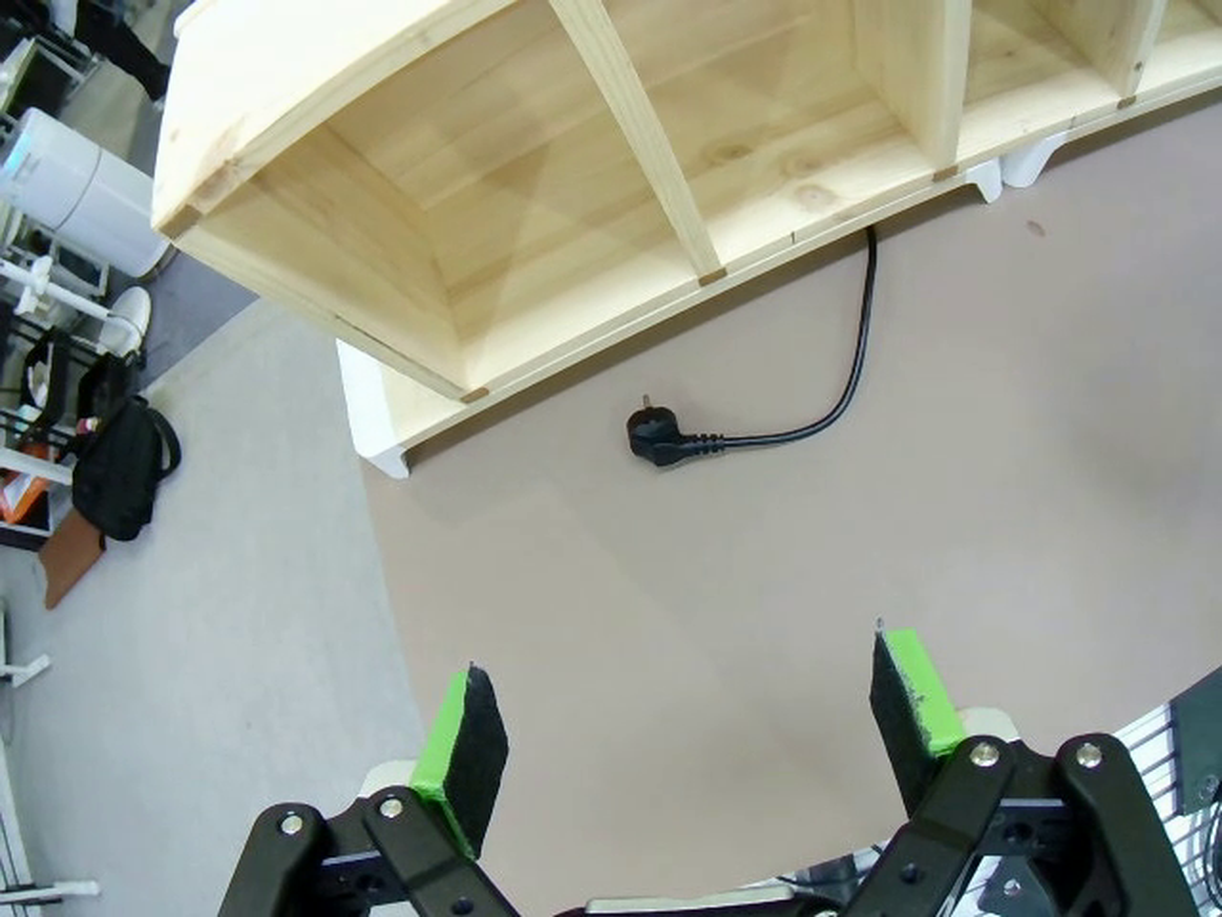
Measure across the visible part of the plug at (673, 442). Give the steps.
Physical size ~ 5.5 cm
Edge pixels: (629, 418), (698, 456)
Size in the image = sqrt((698 - 629)**2 + (456 - 418)**2) = 79 px
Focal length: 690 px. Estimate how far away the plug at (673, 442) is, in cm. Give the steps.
Distance from the camera = focal length * physical size / size in the image = 690 * 5.5 / 79 = 48.0 cm
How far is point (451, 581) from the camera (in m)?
0.546
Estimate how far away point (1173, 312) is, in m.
0.391
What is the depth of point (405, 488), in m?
0.578
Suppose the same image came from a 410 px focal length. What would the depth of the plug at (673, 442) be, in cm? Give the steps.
Distance from the camera = focal length * physical size / size in the image = 410 * 5.5 / 79 = 28.5 cm
